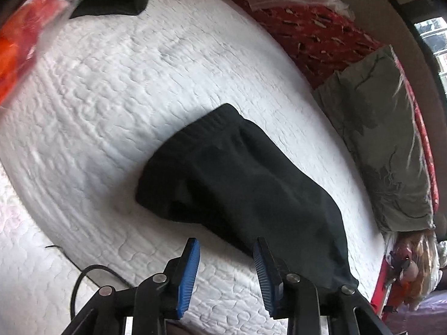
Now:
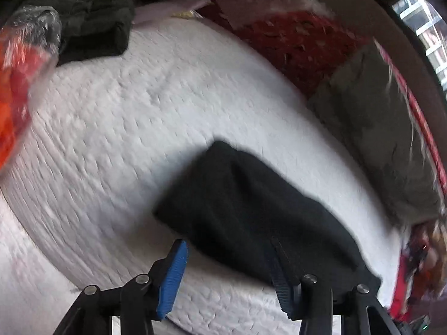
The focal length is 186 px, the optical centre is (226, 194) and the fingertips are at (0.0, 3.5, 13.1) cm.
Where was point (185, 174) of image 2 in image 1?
[185, 129]
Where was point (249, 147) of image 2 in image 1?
[253, 117]
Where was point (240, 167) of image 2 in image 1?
[244, 133]
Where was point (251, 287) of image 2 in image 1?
[238, 262]
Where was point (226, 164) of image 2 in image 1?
[231, 126]
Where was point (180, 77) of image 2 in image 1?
[193, 42]
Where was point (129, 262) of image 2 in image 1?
[111, 218]
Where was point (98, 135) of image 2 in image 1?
[102, 81]
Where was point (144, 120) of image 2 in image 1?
[152, 73]
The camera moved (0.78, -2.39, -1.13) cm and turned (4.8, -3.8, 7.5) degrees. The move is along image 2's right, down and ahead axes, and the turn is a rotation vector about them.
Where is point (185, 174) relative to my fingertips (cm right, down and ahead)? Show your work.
Match in image 1: (185, 129)
Lens distortion: too large to triangulate
Estimated depth ≈ 19.6 cm
Right of the camera = (x − centre x) × depth ÷ focal length = (185 − 226) × 19.6 ÷ 186 = -4.3 cm
Down from the camera = (y − centre y) × depth ÷ focal length = (174 − 194) × 19.6 ÷ 186 = -2.1 cm
From the fingertips = (right, down, depth) − fingertips = (-4.3, -2.1, 19.6) − (0.0, 3.5, 13.1) = (-4.3, -5.6, 6.5) cm
Would the fingertips close on that exact spot? no
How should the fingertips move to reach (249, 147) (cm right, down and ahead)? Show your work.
Match in image 1: (253, 117)
Lens distortion: too large to triangulate
Estimated depth ≈ 25.4 cm
Right of the camera ≈ 3.2 cm
Down from the camera ≈ -6.6 cm
From the fingertips = (right, down, depth) − fingertips = (3.2, -6.6, 25.4) − (0.0, 3.5, 13.1) = (3.2, -10.1, 12.3) cm
Would the fingertips close on that exact spot? no
